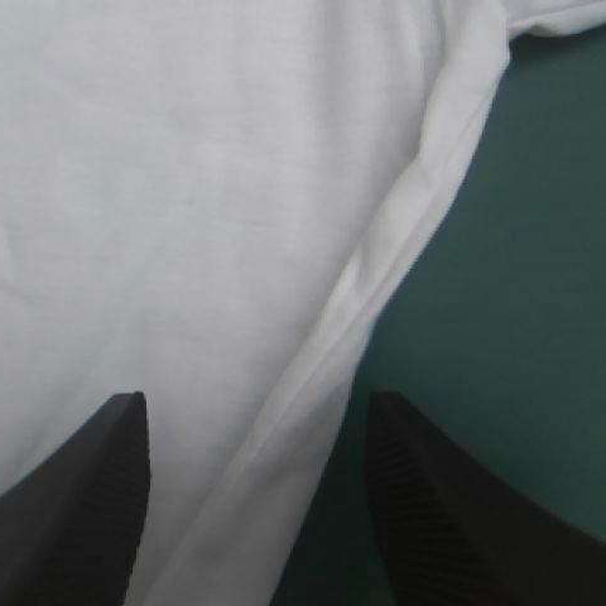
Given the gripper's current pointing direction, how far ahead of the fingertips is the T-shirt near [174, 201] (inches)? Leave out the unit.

1.8

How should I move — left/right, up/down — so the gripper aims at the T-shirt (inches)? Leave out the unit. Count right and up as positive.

[-0.7, 1.4]

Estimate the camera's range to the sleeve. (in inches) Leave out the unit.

6.0

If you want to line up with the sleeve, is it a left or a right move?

right

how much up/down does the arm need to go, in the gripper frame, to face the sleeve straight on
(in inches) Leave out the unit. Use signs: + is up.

3.0

